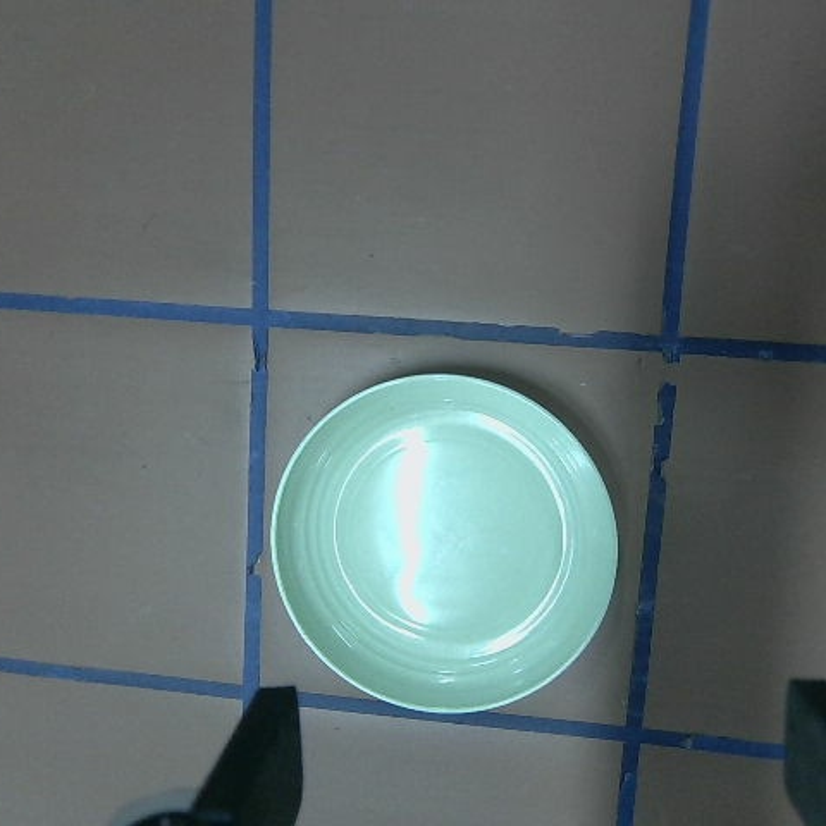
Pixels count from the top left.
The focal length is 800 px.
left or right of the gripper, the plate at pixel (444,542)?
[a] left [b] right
a

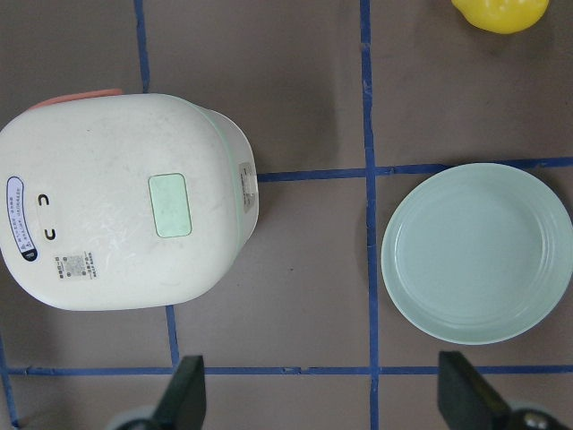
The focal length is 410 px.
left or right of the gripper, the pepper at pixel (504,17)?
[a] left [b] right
b

